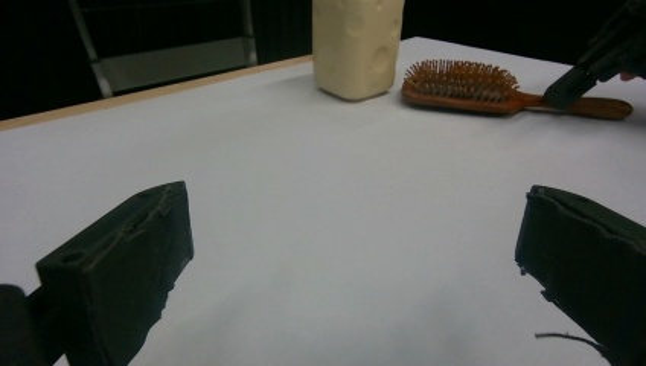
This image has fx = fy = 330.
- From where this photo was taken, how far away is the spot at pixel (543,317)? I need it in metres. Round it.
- 0.16 metres
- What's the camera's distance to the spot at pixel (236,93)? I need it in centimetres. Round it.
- 41 centimetres
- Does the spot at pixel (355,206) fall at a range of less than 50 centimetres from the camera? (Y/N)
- Y
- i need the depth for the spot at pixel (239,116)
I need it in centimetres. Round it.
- 35 centimetres
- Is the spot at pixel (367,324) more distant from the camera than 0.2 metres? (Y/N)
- N
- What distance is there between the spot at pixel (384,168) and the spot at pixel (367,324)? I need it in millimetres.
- 142 millimetres
